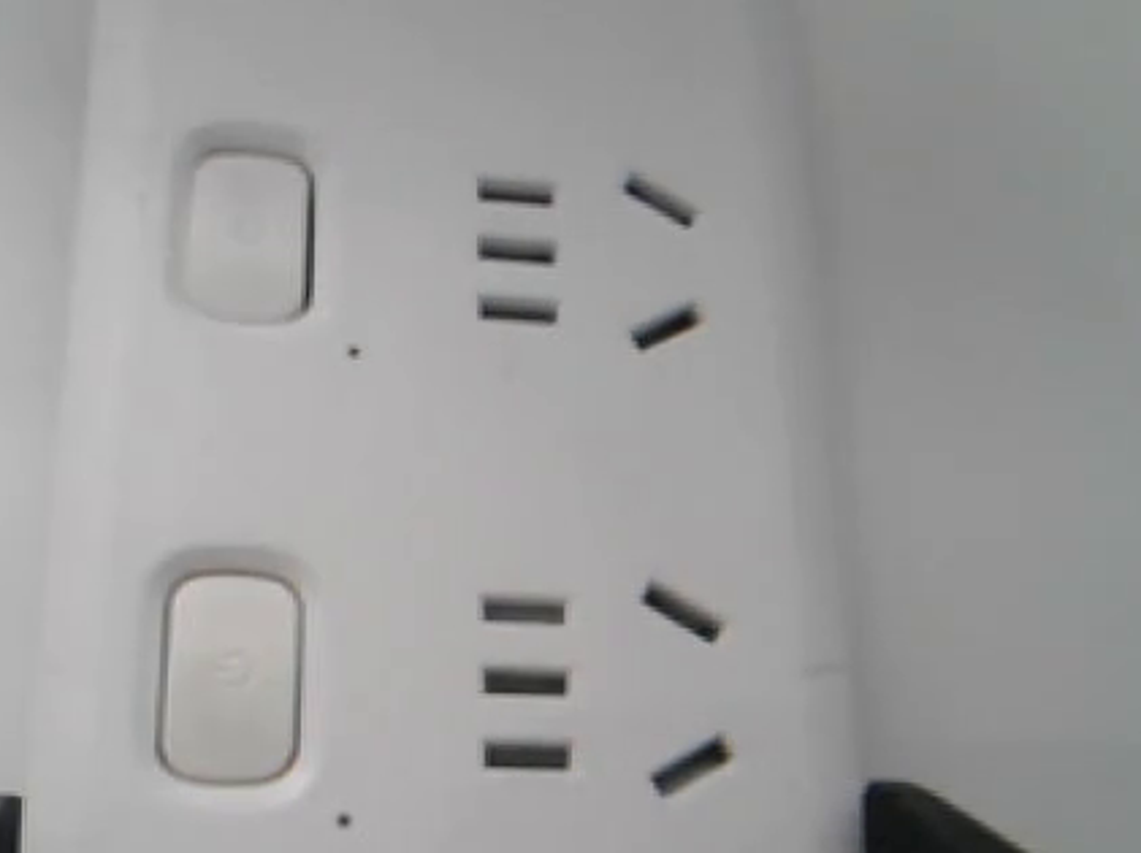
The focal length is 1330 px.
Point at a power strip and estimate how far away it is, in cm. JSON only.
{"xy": [443, 781], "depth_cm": 10.7}
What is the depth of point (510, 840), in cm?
10.7
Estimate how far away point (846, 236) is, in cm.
16.4
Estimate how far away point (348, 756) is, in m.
0.107
